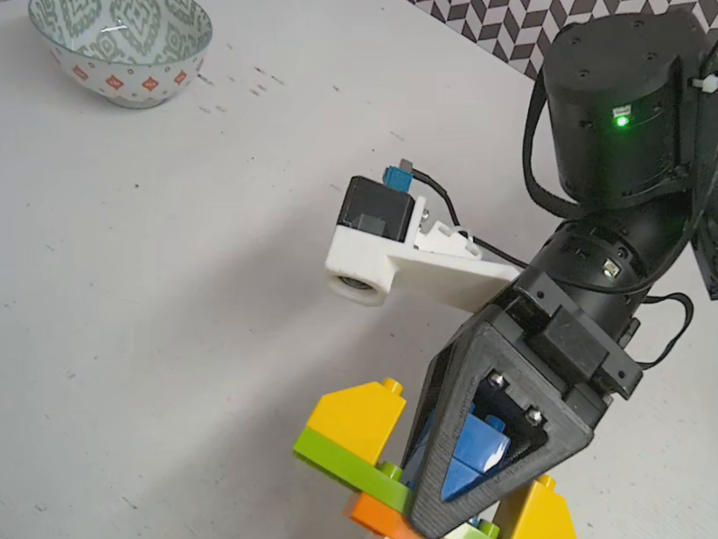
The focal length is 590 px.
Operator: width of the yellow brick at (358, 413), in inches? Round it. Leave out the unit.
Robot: 1
